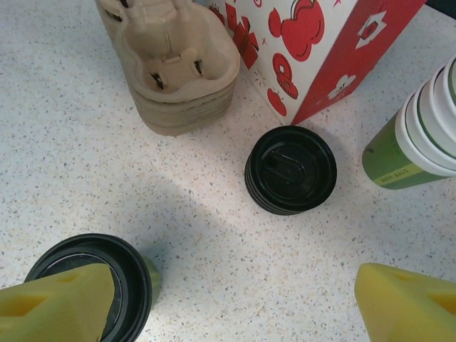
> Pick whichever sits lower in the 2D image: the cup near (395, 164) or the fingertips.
The fingertips
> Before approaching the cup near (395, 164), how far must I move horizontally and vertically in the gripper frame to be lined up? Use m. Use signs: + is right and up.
0.158, -0.037
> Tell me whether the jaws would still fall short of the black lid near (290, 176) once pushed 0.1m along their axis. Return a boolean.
True
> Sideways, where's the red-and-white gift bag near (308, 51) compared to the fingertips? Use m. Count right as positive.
0.067
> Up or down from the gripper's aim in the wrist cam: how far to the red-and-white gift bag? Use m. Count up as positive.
0.061
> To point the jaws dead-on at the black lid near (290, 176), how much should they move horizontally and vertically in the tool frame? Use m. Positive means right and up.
0.062, -0.060
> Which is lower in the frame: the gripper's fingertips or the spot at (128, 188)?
The gripper's fingertips
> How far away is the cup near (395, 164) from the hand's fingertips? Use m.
0.239
